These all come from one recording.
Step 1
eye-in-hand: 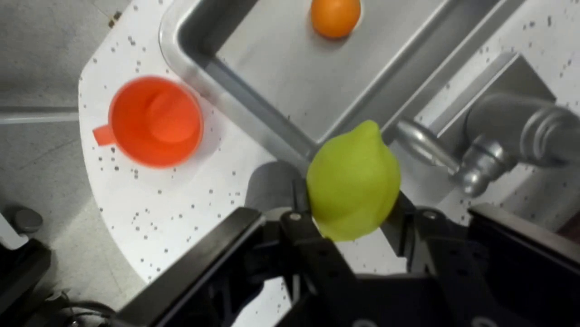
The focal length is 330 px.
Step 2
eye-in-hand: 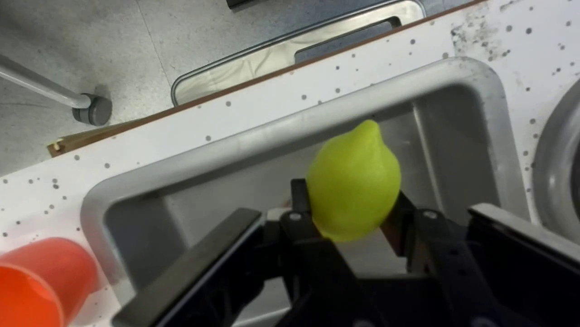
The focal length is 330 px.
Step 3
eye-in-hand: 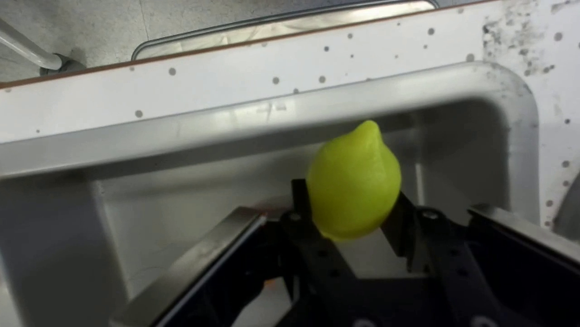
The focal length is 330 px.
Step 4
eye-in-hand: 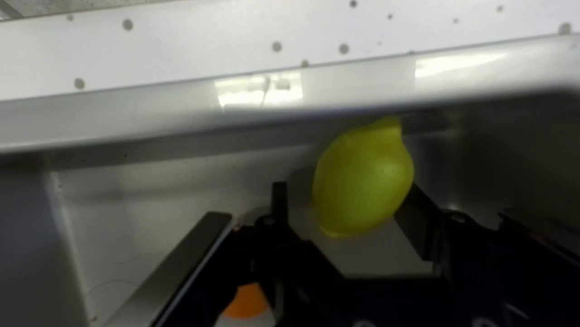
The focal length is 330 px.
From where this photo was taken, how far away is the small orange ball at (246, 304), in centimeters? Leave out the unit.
16.1

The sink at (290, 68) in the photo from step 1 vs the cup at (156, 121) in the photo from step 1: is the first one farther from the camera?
Yes

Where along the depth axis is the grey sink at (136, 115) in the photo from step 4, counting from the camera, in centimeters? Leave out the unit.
10.5

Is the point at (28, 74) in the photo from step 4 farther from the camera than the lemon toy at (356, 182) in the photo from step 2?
No

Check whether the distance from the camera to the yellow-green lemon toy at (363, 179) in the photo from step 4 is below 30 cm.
Yes

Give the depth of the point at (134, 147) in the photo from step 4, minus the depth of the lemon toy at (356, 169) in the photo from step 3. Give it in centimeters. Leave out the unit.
3.5

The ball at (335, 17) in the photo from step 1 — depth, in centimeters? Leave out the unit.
25.4

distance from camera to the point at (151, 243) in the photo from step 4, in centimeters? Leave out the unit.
18.0

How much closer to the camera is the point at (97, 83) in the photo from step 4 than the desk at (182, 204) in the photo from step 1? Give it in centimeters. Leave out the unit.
16.4

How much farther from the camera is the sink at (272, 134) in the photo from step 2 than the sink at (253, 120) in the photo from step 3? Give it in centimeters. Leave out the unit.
5.0

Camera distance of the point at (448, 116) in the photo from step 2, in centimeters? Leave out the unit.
18.9

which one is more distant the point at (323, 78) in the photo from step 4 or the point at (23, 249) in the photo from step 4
point at (23, 249) in the photo from step 4

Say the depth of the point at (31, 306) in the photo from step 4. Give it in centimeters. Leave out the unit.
15.9

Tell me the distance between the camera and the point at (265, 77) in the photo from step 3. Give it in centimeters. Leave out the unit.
13.8

